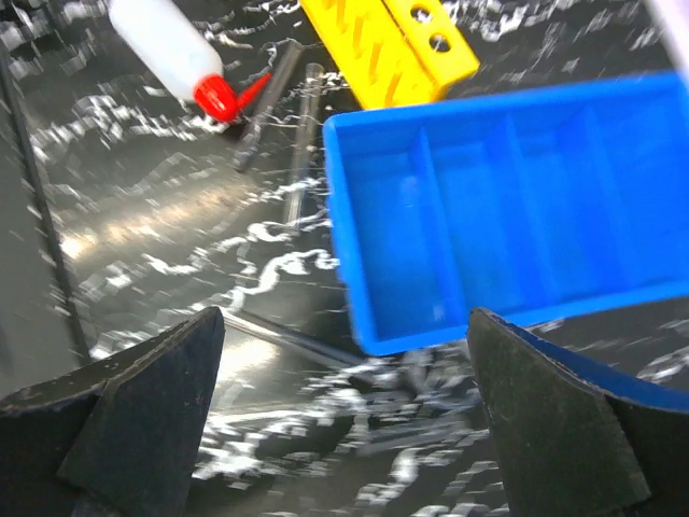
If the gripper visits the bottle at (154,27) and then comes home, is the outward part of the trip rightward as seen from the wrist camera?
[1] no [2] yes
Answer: [1]
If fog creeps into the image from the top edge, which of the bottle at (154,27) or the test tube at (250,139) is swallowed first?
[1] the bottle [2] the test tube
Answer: [1]
